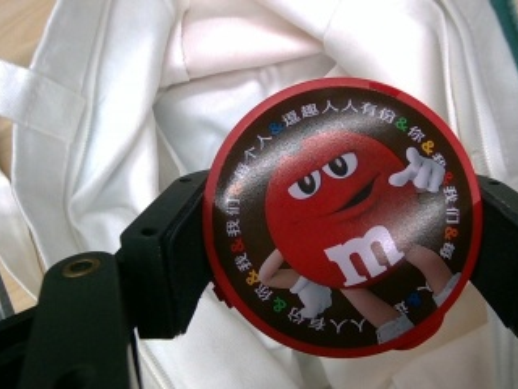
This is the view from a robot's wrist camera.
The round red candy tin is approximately 6.2 centimeters in width.
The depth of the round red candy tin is 7.7 centimeters.
